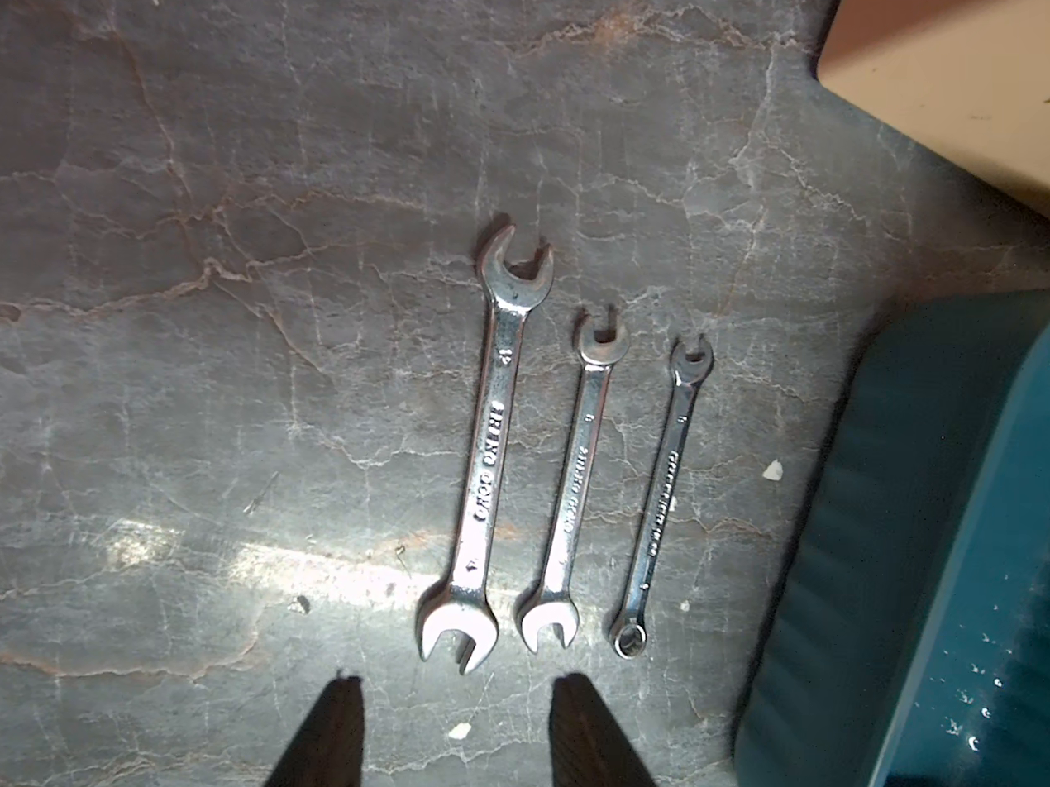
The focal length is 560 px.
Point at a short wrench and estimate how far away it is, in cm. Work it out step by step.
Position in the image: (548, 606)
Opposite edges: (547, 625), (597, 330)
Apparent size = sqrt((597 - 547)^2 + (625 - 330)^2) = 299 px
Actual size ≈ 10.6 cm
Depth = focal length * actual size / apparent size = 560 * 10.6 / 299 = 19.9 cm
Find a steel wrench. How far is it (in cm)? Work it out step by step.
Position in the image: (691, 361)
Opposite edges: (621, 656), (694, 348)
Apparent size = sqrt((694 - 621)^2 + (656 - 348)^2) = 317 px
Actual size ≈ 11.8 cm
Depth = focal length * actual size / apparent size = 560 * 11.8 / 317 = 20.8 cm
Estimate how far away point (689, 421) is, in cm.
21.4
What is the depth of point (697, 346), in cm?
21.3
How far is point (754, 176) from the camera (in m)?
0.207
